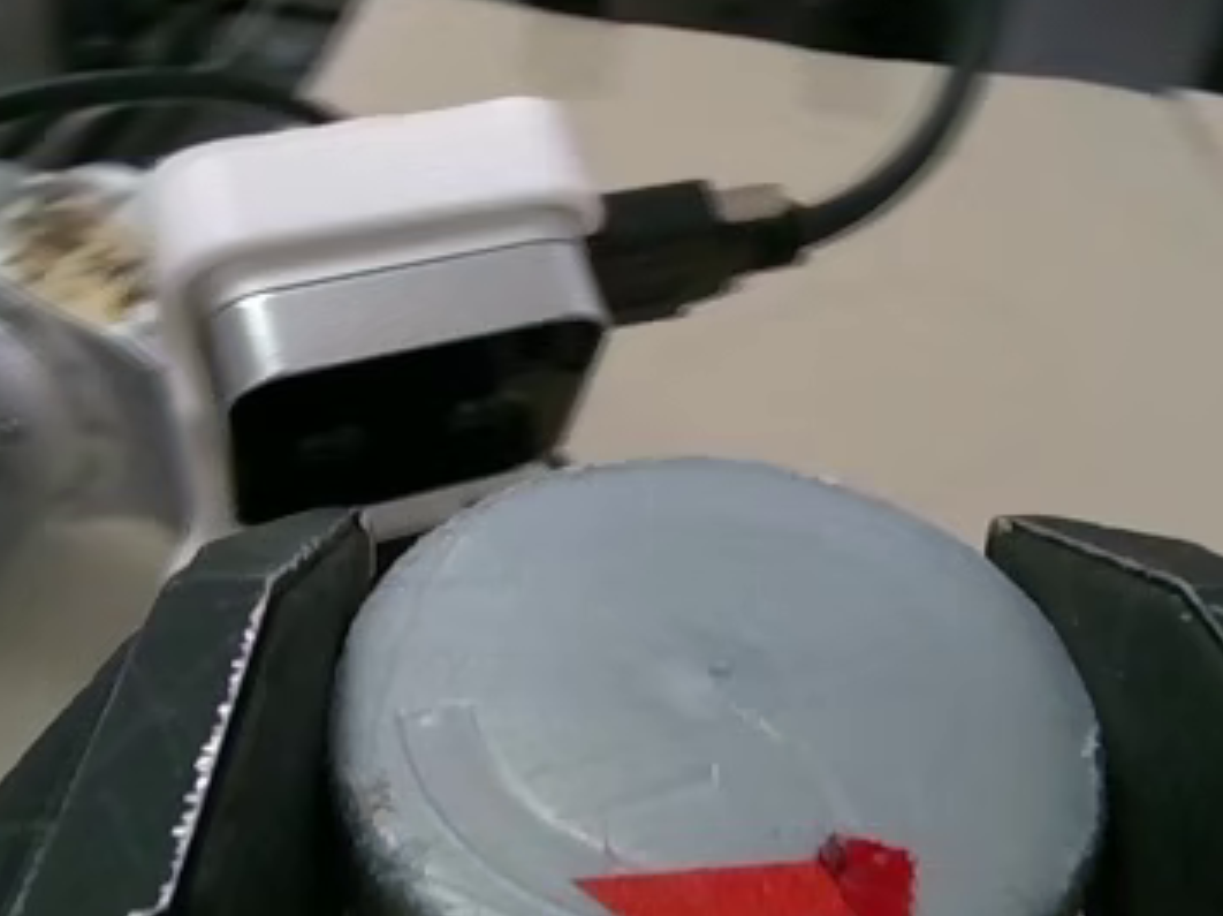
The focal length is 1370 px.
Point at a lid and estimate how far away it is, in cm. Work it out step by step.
Location: (720, 762)
Endpoints: (332, 750), (1088, 860)
Size in pixels = sqrt((1088 - 332)^2 + (860 - 750)^2) = 764 px
True size: about 4.2 cm
Distance = focal length * true size / size in pixels = 1370 * 4.2 / 764 = 7.5 cm
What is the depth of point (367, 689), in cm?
8.0
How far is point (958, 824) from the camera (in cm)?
7.3
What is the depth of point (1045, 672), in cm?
8.3
